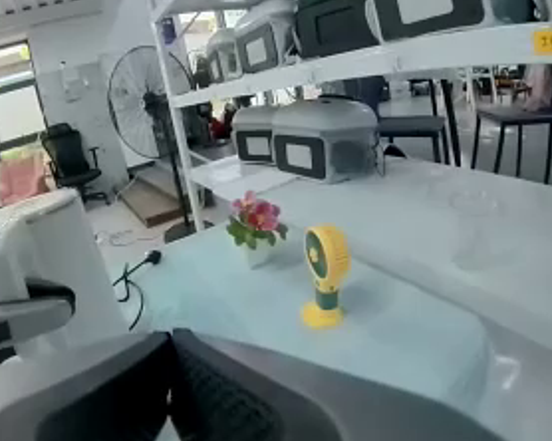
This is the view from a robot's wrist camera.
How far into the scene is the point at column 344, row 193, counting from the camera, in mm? 955
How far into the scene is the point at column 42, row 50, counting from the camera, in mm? 2861
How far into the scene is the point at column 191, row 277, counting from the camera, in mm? 607
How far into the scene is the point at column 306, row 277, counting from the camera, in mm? 587
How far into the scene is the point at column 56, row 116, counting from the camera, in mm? 3130
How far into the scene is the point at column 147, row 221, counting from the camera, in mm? 2540
